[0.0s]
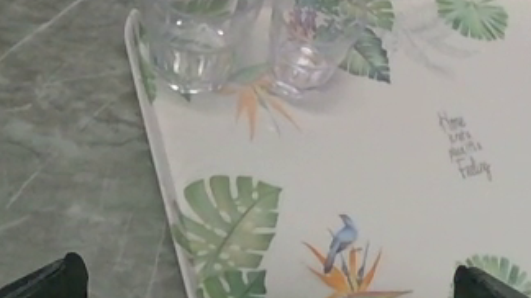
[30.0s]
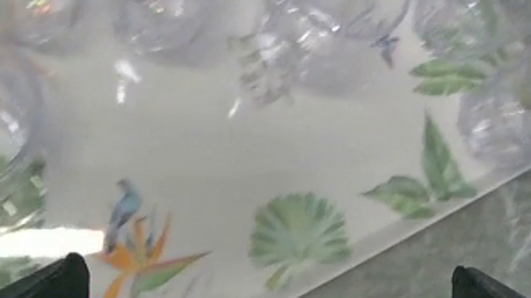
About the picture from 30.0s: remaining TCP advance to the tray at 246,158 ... 0.210 meters
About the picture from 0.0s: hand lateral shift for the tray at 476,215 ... right: 0.137 meters
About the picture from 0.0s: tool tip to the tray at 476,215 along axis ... 0.212 meters
